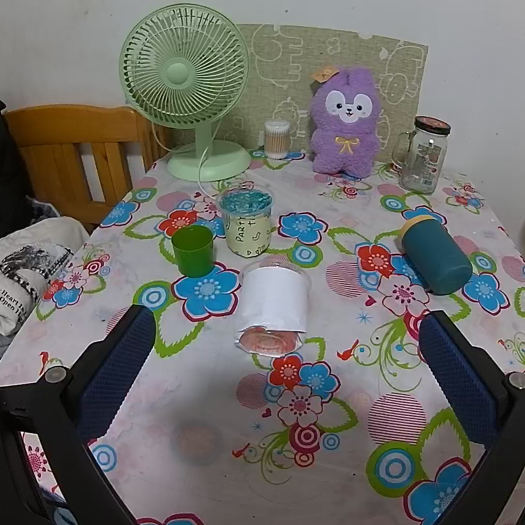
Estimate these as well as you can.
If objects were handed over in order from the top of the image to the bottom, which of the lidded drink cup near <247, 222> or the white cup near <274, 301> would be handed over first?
the lidded drink cup
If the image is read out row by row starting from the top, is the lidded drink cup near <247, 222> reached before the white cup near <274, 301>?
yes
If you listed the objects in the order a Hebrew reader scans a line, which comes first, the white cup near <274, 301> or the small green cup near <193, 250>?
the white cup
